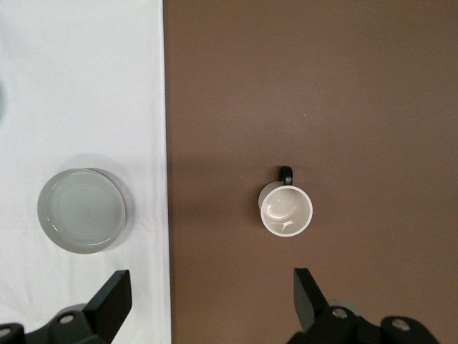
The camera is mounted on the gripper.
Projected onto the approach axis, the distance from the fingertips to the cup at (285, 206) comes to 412 millimeters.
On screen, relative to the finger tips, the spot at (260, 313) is lower.
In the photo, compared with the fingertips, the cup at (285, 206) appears higher.
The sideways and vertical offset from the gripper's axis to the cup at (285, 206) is 129 millimeters right and 57 millimeters down.
